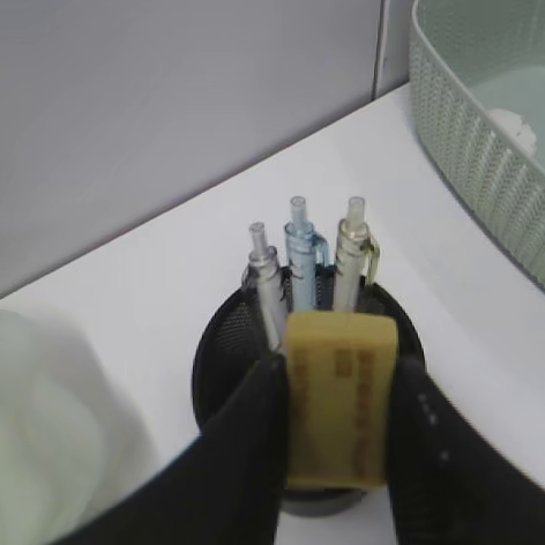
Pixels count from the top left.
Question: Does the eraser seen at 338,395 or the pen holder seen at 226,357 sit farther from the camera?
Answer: the pen holder

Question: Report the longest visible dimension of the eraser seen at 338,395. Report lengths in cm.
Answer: 3.5cm

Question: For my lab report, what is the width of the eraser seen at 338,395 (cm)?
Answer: 1.8cm

